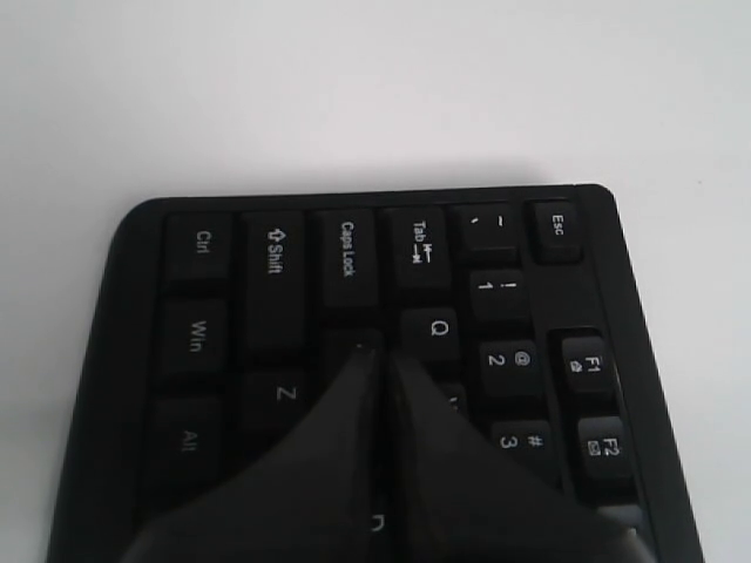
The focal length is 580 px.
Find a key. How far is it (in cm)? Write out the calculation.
Pixel: (275, 235)
Opposite edges: (246, 284), (305, 283)
Size in pixels = sqrt((305 - 246)^2 + (284 - 283)^2) = 59 px
Actual size ≈ 1.5 cm
Depth = focal length * actual size / size in pixels = 580 * 1.5 / 59 = 14.7 cm
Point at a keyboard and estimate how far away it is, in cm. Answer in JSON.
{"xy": [238, 302], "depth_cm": 14.5}
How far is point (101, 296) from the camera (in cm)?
15.0
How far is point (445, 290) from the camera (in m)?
0.15
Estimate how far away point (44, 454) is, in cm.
14.3
